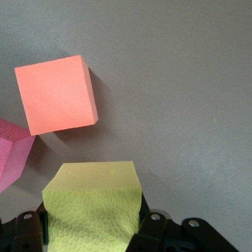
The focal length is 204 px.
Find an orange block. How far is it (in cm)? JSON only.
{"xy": [57, 94], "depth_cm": 18.0}
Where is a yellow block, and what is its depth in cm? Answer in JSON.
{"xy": [91, 210], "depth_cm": 12.7}
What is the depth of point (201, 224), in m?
0.104
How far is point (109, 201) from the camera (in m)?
0.126
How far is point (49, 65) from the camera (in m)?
0.177
